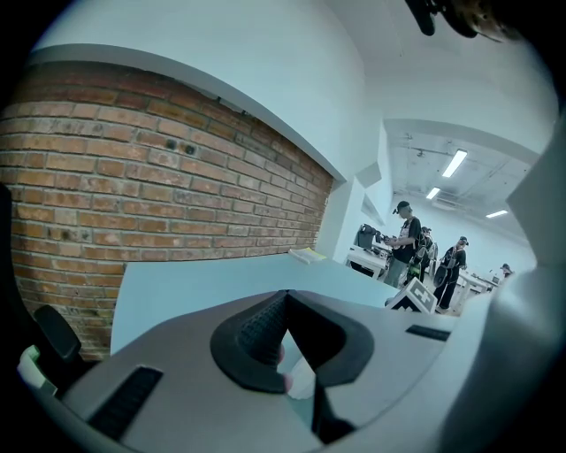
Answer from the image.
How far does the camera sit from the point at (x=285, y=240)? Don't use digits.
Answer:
Eight hundred ninety-three millimetres
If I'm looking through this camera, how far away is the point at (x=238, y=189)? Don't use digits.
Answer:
Five hundred seventy-seven millimetres
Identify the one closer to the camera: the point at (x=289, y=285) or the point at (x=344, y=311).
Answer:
The point at (x=344, y=311)
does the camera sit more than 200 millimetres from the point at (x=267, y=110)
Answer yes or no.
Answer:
Yes
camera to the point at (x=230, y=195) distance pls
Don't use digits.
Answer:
Five hundred fifty-six millimetres
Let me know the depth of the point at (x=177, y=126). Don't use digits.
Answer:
Three hundred thirty-two millimetres
